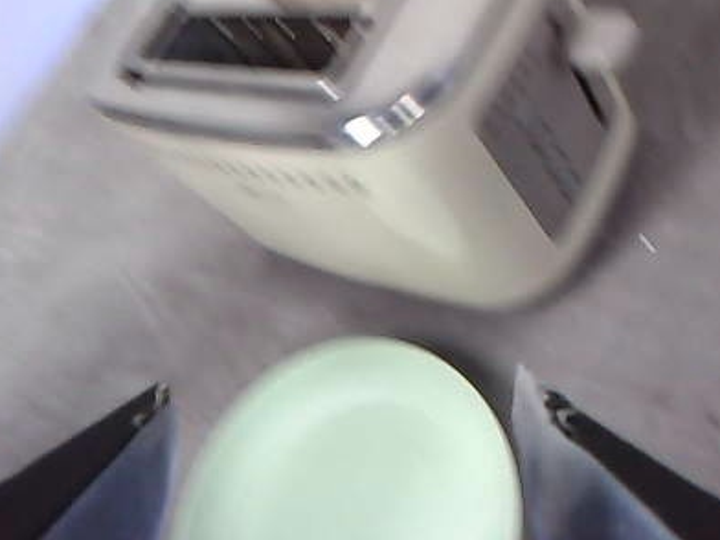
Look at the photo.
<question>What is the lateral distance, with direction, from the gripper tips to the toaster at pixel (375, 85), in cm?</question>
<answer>Measured sideways from the fingers, the position of the toaster at pixel (375, 85) is 1.1 cm right.</answer>
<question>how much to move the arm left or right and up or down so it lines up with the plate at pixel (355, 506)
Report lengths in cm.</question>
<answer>The in-plane displacement between the gripper axis and the plate at pixel (355, 506) amounts to 0.3 cm right and 20.7 cm down.</answer>
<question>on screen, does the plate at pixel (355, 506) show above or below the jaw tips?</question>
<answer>In the photo, the plate at pixel (355, 506) is below the jaw tips.</answer>
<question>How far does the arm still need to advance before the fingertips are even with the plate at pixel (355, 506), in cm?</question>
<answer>Projected onto the approach axis, the distance from the fingertips to the plate at pixel (355, 506) comes to 23.4 cm.</answer>
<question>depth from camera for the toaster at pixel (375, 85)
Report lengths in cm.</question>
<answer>From the look of it, the toaster at pixel (375, 85) is 33.2 cm from the camera.</answer>
